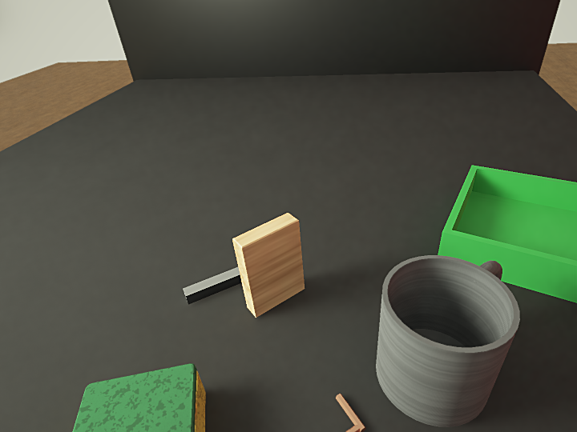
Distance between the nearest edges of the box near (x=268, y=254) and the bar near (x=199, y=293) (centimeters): 2.8 cm
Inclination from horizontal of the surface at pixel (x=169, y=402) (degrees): 0 degrees
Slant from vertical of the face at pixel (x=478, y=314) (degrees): 0 degrees
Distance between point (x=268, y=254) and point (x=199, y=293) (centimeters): 8.6 cm
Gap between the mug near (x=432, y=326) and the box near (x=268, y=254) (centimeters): 8.4 cm
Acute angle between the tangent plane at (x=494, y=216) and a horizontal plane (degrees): 0 degrees
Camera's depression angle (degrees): 35 degrees
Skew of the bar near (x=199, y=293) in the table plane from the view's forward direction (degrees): 67 degrees
